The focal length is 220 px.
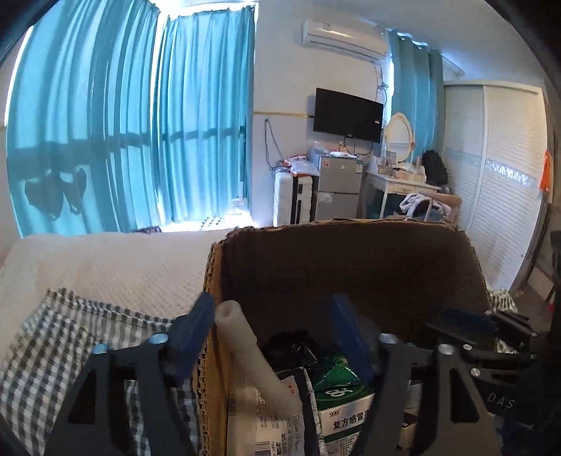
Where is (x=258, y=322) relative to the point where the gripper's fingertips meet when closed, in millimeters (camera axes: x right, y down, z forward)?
(-17, 65, 121)

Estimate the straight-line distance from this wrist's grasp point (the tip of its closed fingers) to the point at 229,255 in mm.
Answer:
62

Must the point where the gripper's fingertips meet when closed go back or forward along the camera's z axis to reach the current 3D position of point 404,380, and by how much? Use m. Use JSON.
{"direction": "back", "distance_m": 0.083}

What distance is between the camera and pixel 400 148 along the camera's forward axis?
69.62 inches

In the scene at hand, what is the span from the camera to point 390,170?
5.679 feet

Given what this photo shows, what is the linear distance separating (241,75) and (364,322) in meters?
2.129

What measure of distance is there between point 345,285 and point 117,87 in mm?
1620

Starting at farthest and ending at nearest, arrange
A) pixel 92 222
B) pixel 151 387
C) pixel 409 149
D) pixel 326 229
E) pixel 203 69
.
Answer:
1. pixel 409 149
2. pixel 203 69
3. pixel 92 222
4. pixel 326 229
5. pixel 151 387

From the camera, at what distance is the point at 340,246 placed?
19.1cm

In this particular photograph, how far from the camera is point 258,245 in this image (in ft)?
0.573

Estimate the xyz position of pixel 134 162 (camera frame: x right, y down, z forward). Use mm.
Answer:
(-1084, -615, 1367)

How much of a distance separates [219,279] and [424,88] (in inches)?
109.73

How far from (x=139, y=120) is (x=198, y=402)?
1.910 metres

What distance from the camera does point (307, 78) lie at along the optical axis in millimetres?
1526

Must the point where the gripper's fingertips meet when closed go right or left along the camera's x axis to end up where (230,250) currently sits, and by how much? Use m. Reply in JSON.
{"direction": "left", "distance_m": 0.033}

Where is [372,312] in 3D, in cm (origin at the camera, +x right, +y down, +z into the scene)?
(13.7, 9.7, 26.3)

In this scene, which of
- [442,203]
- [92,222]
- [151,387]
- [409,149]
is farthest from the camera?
[409,149]

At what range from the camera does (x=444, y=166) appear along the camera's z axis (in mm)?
1767

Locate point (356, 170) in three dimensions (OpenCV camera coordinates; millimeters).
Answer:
(692, -578, 1620)

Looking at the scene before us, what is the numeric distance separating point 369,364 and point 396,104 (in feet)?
8.062

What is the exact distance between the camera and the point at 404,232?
18.0cm

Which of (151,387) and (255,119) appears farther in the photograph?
(255,119)

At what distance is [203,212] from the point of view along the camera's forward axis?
2.089m

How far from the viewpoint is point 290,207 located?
1.671 metres

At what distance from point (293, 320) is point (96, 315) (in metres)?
0.300

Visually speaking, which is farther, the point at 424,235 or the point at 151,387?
the point at 424,235

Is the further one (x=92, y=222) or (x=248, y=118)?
(x=248, y=118)
